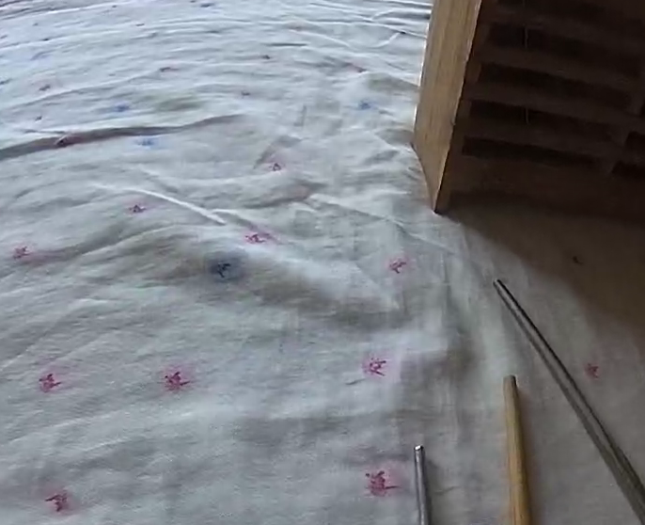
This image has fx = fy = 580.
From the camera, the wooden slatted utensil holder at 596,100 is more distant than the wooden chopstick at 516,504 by 0.06 meters.
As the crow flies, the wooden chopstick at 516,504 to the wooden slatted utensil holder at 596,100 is 0.15 meters.
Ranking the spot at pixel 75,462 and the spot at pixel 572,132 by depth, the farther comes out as the spot at pixel 572,132.
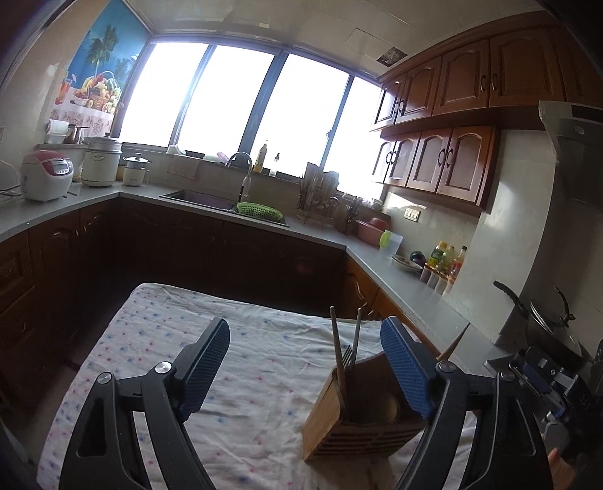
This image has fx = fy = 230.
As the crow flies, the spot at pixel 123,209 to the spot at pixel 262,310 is 1.13 meters.
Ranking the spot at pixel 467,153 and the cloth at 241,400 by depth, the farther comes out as the spot at pixel 467,153.
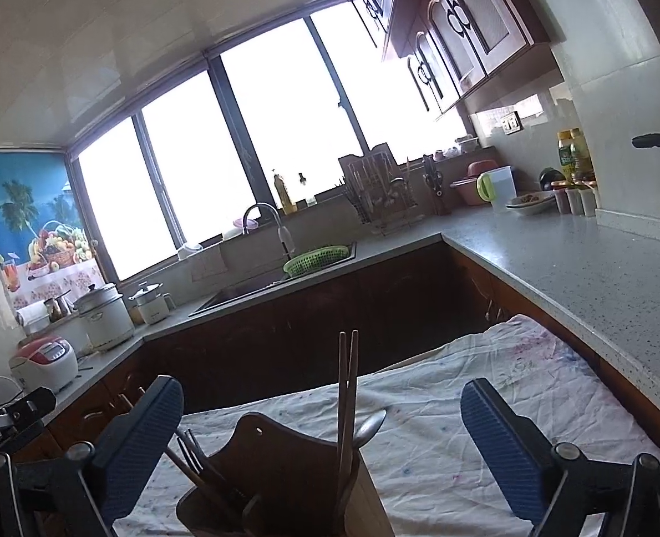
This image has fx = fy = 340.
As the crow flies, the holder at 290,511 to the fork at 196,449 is 0.10 meters.
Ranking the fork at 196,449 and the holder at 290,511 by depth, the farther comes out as the fork.
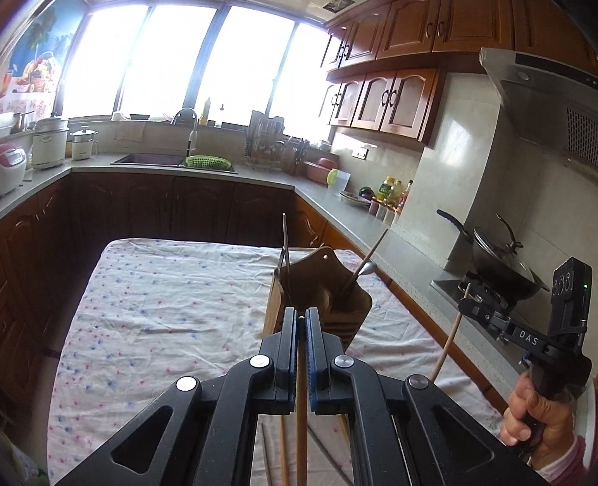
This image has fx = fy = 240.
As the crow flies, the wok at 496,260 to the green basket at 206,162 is 1.44 meters.
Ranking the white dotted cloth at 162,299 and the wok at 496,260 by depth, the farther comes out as the wok.
